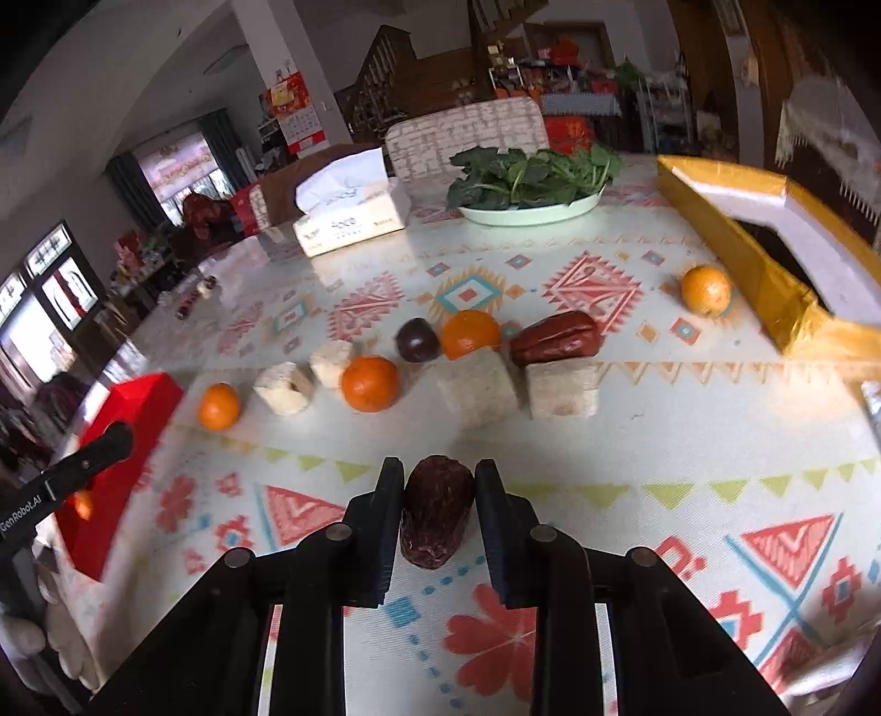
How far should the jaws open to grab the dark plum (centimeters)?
2.5 centimetres
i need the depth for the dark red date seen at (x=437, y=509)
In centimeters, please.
10.6 centimetres
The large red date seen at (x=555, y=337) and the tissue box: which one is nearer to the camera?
the large red date
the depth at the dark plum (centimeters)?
19.6 centimetres
